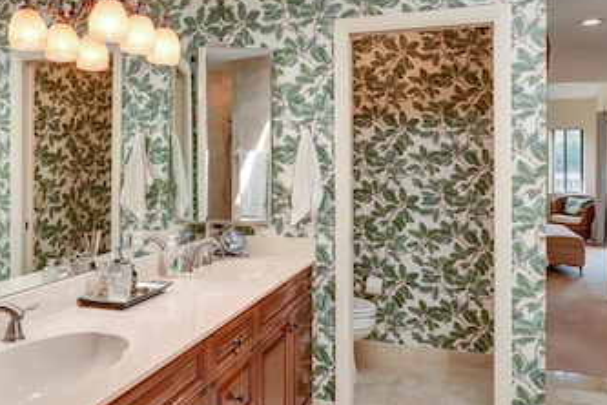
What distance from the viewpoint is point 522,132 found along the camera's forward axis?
2.54 metres

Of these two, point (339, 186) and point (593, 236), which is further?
point (593, 236)

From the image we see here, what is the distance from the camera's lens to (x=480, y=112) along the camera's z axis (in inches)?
141

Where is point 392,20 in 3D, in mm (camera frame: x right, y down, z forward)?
(452, -930, 2618)

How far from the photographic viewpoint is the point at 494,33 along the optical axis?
8.27 ft

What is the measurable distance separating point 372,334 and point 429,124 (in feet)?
4.95

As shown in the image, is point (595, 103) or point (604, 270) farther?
point (595, 103)

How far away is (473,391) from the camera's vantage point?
3337 millimetres

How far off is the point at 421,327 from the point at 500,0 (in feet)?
7.25

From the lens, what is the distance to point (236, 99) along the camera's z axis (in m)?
2.88

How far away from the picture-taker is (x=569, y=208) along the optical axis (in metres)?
9.19

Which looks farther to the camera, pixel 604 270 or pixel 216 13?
pixel 604 270

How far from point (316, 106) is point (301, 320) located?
1109 mm

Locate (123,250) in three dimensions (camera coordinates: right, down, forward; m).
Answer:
(-0.79, 0.20, 2.31)

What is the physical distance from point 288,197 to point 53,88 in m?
1.36

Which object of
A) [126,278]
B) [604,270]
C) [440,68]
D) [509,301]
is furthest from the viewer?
[604,270]

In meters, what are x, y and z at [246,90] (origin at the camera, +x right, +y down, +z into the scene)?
(-0.32, -0.63, 2.87)

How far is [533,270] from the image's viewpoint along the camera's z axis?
261 centimetres

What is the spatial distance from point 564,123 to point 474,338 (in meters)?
7.63

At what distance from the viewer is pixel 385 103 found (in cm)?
375

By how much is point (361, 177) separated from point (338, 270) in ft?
3.65

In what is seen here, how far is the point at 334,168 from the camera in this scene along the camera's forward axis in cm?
281

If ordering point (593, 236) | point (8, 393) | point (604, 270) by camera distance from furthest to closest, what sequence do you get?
point (593, 236)
point (604, 270)
point (8, 393)
